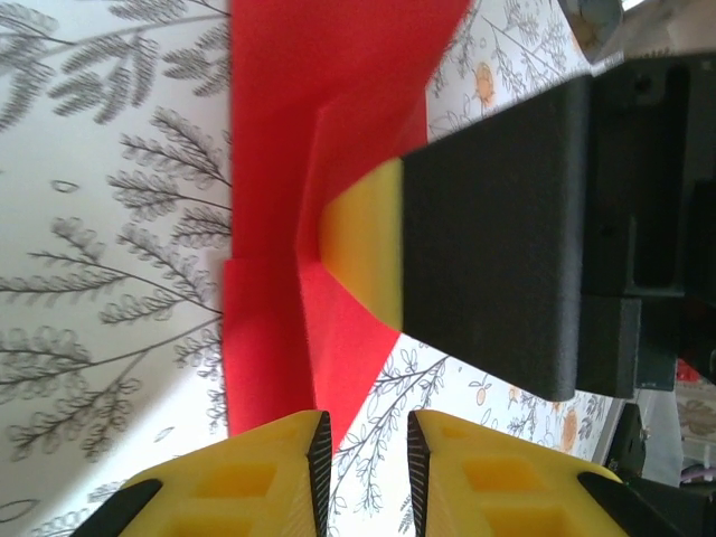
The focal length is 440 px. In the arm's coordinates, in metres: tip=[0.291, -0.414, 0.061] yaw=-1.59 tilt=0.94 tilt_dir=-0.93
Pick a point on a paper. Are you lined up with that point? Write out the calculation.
Paper: pixel (269, 336)
Going straight down, the gripper lands at: (261, 400)
Error right in the picture ~ 0.002 m
Error up in the picture ~ 0.018 m
Picture right, in the arm's axes = (cos(yaw), sin(yaw)) = (cos(-1.59), sin(-1.59)) = (-0.019, -1.000)
Picture up, in the arm's axes = (-sin(yaw), cos(yaw)) = (1.000, -0.019)
Move = error right * picture right + error up * picture up = 0.002 * (-0.019, -1.000) + 0.018 * (1.000, -0.019) = (0.018, -0.002) m
New position = tip + move = (0.291, -0.414) + (0.018, -0.002) = (0.309, -0.416) m
Length of the move = sqrt(0.018**2 + (-0.002)**2) = 0.018 m
Lined up (within 0.02 m)? 0.018 < 0.02, so yes
